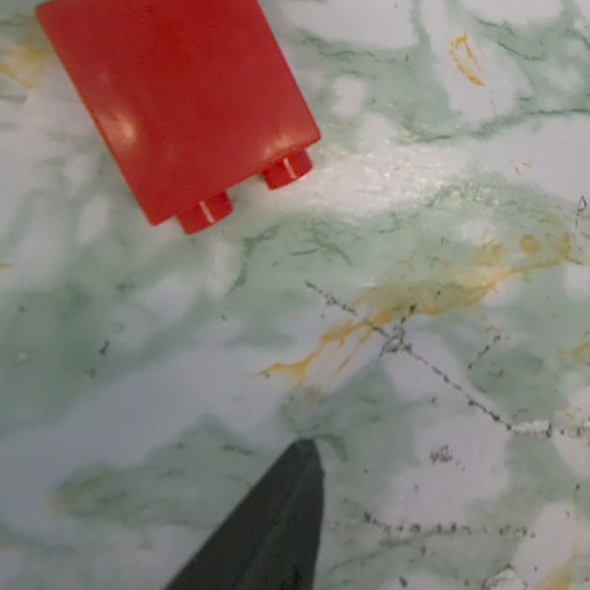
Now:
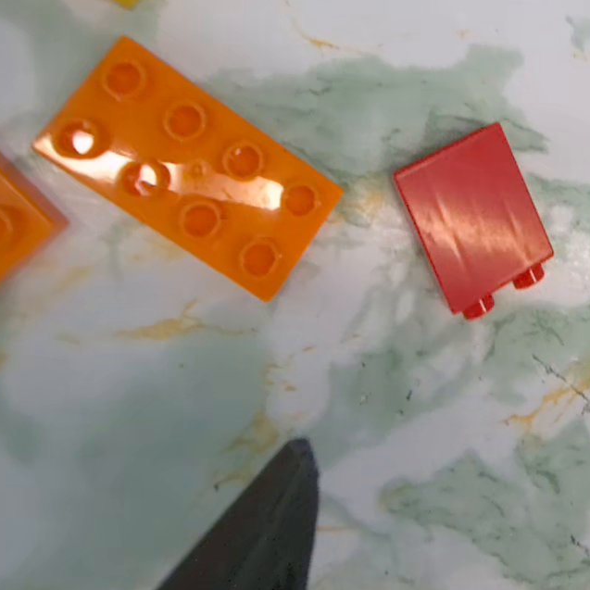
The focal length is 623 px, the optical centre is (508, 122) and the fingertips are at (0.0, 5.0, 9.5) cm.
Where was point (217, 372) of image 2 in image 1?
out of view
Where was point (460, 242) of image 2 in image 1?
[160, 120]
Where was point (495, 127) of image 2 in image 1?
out of view
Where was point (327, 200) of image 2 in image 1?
out of view
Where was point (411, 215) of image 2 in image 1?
[75, 79]
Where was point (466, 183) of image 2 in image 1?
[168, 33]
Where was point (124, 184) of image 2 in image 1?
out of view
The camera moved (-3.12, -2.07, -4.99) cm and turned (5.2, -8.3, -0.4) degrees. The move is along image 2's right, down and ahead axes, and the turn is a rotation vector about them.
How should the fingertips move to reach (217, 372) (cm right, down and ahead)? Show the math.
In image 1: out of view, so can't triangulate
Depth by eye ≈ 15.9 cm
Right of the camera ≈ -7.5 cm
Down from the camera ≈ 6.0 cm
From the fingertips = (right, down, depth) − fingertips = (-7.5, 6.0, 15.9) − (0.0, 5.0, 9.5) = (-7.5, 1.0, 6.4) cm
Is that point where the fingertips would close? no
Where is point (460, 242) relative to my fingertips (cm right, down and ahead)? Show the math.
In image 1: (160, 120)
Lens distortion: small
Without the rotation = (160, 120) rotated by (-5.2, 8.3, 0.4) degrees = (269, 173)
Disparity in x = 269 − 460 = -191 px
Pixels from centre = 269 − 508 = -239 px
Depth = (focal length × move right − pixels from centre × move ahead) / disparity = (623 × (-3.12) − (-239) × (-4.99)) / (-191) = (-1943.76 − 1192.61) / (-191) = -3136.37 / (-191) = 16.4 cm
Right of the camera ≈ -1.2 cm
Down from the camera ≈ 3.0 cm
From the fingertips = (right, down, depth) − fingertips = (-1.2, 3.0, 16.4) − (0.0, 5.0, 9.5) = (-1.2, -2.0, 6.9) cm
Is that point where the fingertips would close? no
